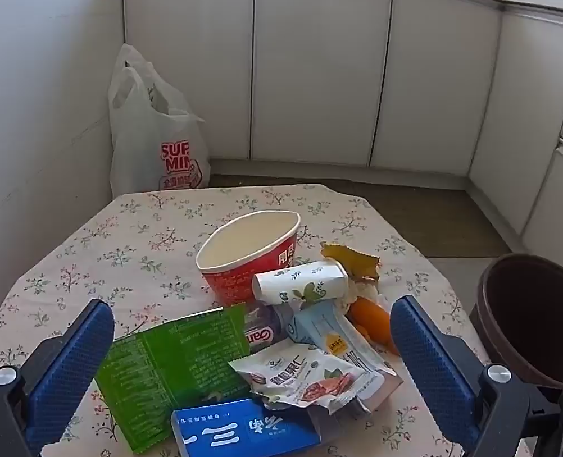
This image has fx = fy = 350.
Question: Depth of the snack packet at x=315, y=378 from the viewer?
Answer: ~27.6 cm

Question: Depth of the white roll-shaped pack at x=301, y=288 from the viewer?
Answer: ~32.2 cm

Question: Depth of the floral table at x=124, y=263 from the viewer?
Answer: ~44.8 cm

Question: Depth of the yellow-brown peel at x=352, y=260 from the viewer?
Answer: ~35.8 cm

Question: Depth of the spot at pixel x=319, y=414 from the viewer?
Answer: ~25.9 cm

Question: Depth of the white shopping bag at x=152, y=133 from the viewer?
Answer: ~85.7 cm

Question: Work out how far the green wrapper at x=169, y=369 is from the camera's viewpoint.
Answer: ~26.7 cm

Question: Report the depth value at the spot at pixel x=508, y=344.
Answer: ~32.5 cm

